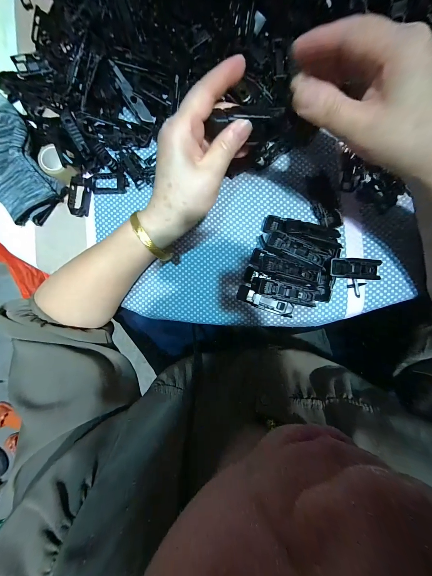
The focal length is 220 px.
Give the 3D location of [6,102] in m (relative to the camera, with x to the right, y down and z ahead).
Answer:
(-0.249, -0.220, 0.261)

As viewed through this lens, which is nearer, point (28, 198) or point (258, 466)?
point (258, 466)

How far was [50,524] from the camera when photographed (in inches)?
5.17

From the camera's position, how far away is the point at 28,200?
27.0 centimetres

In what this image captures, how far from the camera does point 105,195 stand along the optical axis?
281 millimetres

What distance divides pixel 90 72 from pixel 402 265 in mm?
406

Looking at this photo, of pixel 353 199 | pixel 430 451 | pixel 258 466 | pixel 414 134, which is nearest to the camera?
pixel 414 134

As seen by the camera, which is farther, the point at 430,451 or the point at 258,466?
the point at 258,466

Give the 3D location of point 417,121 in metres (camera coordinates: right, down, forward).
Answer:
(0.121, -0.100, 0.132)

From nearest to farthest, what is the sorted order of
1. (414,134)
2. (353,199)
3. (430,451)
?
(414,134)
(430,451)
(353,199)

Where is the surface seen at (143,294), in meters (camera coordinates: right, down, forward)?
(-0.092, 0.008, 0.281)

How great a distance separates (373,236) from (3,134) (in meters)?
0.440

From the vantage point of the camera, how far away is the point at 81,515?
5.45 inches

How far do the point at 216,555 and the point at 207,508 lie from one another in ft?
0.097

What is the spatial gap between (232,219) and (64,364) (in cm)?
23.7

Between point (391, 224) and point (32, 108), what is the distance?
46.6 cm

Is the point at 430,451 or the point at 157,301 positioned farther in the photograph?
the point at 157,301

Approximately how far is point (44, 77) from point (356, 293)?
1.543ft

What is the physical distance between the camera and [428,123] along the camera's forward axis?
0.437 ft

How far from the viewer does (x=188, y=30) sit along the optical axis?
228 millimetres

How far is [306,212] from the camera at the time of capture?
261 mm

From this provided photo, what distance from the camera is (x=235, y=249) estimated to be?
0.879ft

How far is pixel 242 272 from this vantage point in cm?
26.6
